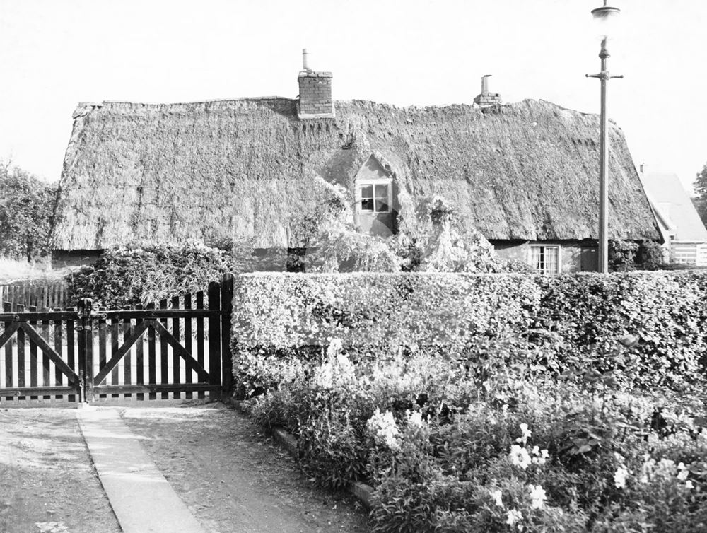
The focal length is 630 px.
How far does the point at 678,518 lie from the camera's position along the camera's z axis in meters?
3.27

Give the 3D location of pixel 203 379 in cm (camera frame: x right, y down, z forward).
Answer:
(-194, 146, 812)

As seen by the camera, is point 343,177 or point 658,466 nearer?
point 658,466

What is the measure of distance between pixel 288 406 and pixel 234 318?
5.87 ft

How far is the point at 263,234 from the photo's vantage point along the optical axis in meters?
19.1

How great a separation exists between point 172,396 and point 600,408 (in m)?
5.60

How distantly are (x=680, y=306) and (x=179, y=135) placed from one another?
1756 centimetres

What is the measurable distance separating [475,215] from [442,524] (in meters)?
17.0

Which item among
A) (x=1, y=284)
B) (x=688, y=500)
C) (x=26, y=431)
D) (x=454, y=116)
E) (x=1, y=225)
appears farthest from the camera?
(x=1, y=225)

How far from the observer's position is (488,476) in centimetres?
400

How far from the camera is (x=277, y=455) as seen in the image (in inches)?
243

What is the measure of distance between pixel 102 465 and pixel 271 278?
2.92 metres

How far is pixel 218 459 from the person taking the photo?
19.9 feet

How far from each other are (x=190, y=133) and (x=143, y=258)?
7.43 meters

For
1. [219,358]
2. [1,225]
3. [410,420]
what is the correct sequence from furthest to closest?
[1,225] > [219,358] > [410,420]

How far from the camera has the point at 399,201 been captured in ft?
63.5

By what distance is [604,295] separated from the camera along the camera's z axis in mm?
8258

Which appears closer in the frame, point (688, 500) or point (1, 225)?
point (688, 500)

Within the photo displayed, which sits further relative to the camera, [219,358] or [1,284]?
[1,284]

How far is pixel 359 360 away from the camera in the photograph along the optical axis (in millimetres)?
7953

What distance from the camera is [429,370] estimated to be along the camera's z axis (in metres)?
6.72

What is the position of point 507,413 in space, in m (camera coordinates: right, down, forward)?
(1.23, 1.17, 5.02)

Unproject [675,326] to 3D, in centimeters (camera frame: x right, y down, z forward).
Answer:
(430, 80, 840)
